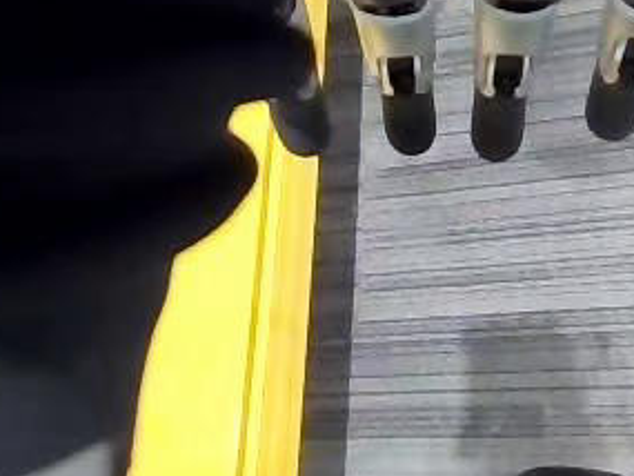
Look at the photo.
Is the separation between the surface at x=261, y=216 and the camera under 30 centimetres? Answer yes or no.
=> no
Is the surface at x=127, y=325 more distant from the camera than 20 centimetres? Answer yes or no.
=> no
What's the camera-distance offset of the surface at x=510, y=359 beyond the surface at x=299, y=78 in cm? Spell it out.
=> fifty-two centimetres
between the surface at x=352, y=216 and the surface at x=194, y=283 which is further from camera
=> the surface at x=352, y=216
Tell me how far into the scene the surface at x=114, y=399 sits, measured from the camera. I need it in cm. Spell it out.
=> eight centimetres
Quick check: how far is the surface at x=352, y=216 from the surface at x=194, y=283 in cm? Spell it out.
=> twenty-three centimetres
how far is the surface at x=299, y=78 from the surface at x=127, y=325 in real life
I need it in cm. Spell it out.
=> three centimetres
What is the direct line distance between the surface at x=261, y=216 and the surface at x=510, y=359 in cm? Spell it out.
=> twenty-seven centimetres
